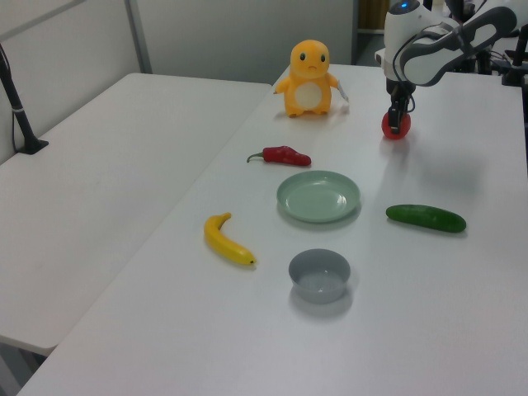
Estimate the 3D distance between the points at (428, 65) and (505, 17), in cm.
17.2
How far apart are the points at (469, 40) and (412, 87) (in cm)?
27.9
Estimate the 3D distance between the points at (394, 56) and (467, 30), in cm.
22.8
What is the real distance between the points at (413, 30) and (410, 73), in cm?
11.8
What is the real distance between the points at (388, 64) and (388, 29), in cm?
9.5
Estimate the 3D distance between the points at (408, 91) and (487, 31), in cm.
31.3
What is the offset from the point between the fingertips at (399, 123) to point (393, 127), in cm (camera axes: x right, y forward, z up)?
-3.0, -4.4, -1.8
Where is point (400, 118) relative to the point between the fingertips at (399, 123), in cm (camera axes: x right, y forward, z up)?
-1.6, -6.9, 0.3
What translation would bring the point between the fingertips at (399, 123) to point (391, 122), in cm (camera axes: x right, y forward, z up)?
-4.1, -7.1, -0.8
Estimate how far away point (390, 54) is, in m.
1.212
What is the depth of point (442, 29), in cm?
111.3
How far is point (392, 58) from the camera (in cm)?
121.5
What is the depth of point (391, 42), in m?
1.181
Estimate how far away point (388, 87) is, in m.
1.296
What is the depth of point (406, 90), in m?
1.277
